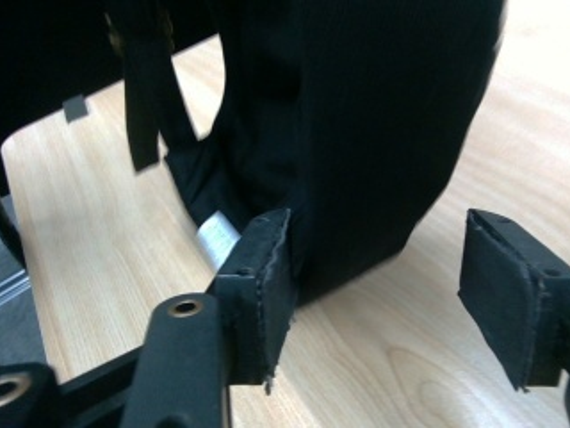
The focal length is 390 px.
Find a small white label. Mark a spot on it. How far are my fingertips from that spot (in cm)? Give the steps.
Where the fingertips would meet: at (375, 236), depth ≈ 11.2 cm
Small white label: at (218, 236), depth ≈ 21.2 cm
Ahead = object depth − fingertip depth = 21.2 − 11.2 = 10.0 cm
Right of the fingertips ≈ -7.8 cm
Down from the fingertips ≈ 0.6 cm
Total distance = √(ahead² + right² + down²) = √(10.0² + (-7.8)² + 0.6²) = 12.7 cm
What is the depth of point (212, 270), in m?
0.215
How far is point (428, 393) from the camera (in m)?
0.153
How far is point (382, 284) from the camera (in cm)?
19.0
